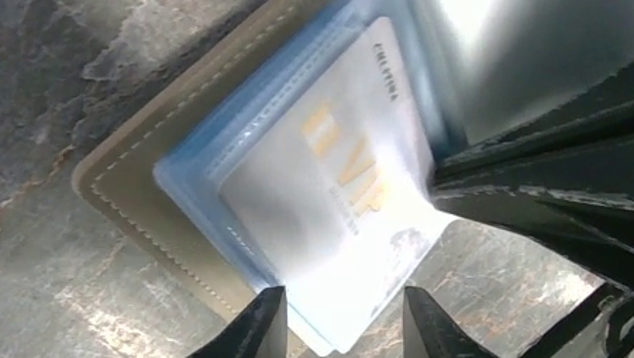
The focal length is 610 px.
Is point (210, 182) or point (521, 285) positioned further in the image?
point (521, 285)

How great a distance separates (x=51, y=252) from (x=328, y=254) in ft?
0.210

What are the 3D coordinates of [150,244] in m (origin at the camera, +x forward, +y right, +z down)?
(0.146, -0.039, 0.016)

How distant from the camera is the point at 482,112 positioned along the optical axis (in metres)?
0.168

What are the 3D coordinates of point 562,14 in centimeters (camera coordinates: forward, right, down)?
(15.6, 6.3, -4.2)

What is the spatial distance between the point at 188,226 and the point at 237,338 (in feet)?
0.163

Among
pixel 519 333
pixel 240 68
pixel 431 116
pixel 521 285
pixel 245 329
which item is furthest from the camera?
pixel 519 333

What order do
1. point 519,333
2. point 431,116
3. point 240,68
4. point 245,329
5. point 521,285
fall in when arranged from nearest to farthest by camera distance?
1. point 245,329
2. point 240,68
3. point 431,116
4. point 521,285
5. point 519,333

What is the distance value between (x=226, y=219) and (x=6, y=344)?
0.060 metres

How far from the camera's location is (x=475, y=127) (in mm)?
171

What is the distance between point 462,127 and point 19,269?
4.55 inches

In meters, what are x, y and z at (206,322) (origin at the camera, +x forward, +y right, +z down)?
(0.170, -0.031, 0.040)

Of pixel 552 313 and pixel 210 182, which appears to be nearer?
pixel 210 182

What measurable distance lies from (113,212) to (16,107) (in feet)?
0.103

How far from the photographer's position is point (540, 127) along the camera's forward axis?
0.145 metres

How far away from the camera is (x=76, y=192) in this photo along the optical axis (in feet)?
0.426

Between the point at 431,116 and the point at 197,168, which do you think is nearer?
the point at 197,168

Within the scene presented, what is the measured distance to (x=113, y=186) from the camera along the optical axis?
133mm

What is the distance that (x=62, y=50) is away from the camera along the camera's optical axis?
11.4 centimetres

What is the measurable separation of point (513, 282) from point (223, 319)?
0.142 metres

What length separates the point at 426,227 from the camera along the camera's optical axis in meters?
0.184

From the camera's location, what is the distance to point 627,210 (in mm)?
139

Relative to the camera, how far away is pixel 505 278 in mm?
253
